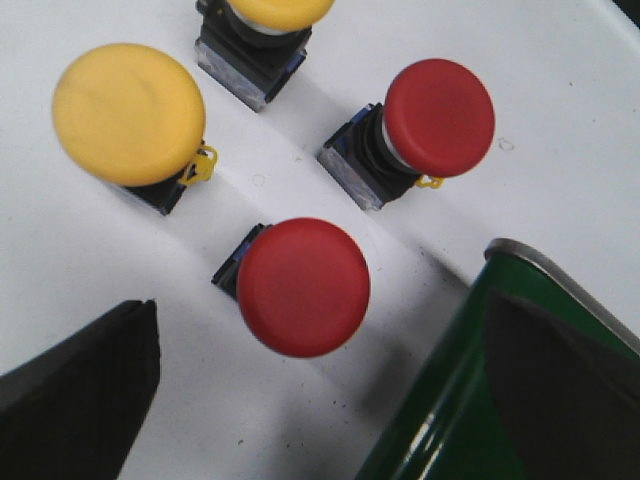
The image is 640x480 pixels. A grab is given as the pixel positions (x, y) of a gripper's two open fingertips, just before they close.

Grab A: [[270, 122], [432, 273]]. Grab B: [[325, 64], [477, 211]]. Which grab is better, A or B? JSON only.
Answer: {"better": "B", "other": "slips"}

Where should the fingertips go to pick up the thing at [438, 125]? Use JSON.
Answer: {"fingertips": [[360, 69], [444, 211]]}

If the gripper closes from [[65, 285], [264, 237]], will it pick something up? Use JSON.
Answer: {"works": false, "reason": "misses"}

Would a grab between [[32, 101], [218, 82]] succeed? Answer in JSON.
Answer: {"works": true}

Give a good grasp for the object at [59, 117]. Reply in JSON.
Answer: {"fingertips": [[32, 159], [232, 122]]}

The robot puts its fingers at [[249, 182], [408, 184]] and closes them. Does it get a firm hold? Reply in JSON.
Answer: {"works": false, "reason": "slips"}

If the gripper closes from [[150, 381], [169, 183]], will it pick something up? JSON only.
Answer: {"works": false, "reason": "misses"}

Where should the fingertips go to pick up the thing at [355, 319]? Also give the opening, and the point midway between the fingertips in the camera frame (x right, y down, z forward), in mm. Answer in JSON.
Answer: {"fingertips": [[277, 382], [291, 197]], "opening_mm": 61, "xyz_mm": [-12, 23, 164]}

